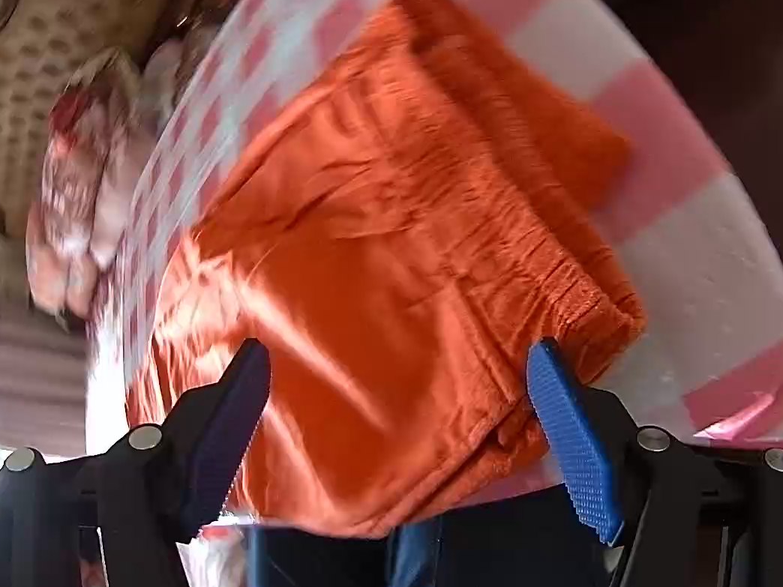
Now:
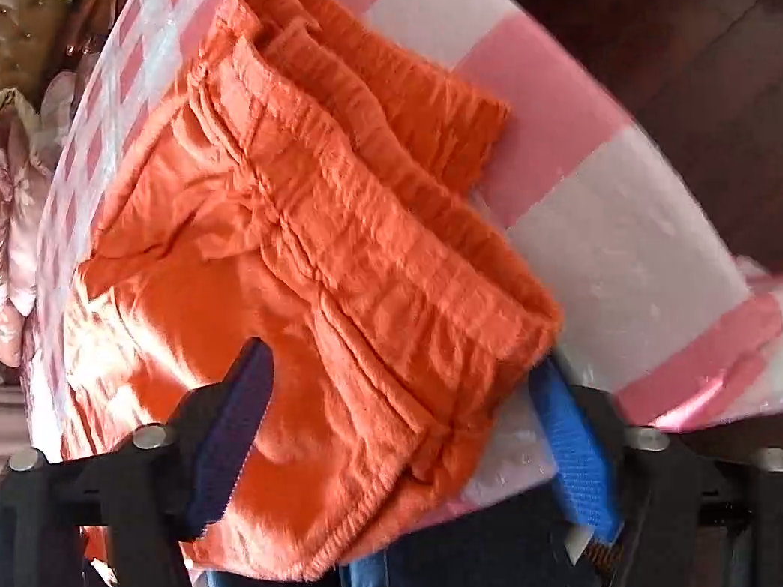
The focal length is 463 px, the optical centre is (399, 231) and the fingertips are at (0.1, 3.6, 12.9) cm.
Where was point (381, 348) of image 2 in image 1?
[494, 328]
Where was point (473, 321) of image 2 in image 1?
[575, 313]
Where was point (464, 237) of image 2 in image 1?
[582, 245]
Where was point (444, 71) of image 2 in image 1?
[576, 102]
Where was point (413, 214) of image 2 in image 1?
[542, 221]
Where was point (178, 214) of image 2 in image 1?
[309, 193]
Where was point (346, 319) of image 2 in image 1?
[468, 302]
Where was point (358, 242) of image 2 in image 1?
[489, 238]
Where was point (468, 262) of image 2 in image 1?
[580, 265]
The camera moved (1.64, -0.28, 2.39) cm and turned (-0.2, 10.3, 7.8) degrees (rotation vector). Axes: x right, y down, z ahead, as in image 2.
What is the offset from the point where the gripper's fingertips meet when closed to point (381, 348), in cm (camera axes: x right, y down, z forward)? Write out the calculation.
Match in image 1: (494, 328)
Lens distortion: too large to triangulate
Estimated depth: about 12.1 cm
Right of the camera = (x - centre x) * depth / focal length = (381 - 399) * 12.1 / 463 = -0.5 cm
Down from the camera = (y - centre y) * depth / focal length = (348 - 231) * 12.1 / 463 = 3.1 cm
From the fingertips = (right, down, depth) - fingertips = (-0.5, 3.1, 12.1) - (0.1, 3.6, 12.9) = (-0.6, -0.5, -0.8) cm
Is that point where the fingertips would close? yes
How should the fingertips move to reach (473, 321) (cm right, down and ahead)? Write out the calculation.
Match in image 1: (575, 313)
Lens distortion: too large to triangulate
Estimated depth: about 11.0 cm
Right of the camera = (x - centre x) * depth / focal length = (473 - 399) * 11.0 / 463 = 1.8 cm
Down from the camera = (y - centre y) * depth / focal length = (321 - 231) * 11.0 / 463 = 2.1 cm
From the fingertips = (right, down, depth) - fingertips = (1.8, 2.1, 11.0) - (0.1, 3.6, 12.9) = (1.7, -1.5, -1.9) cm
Is that point where the fingertips would close? no
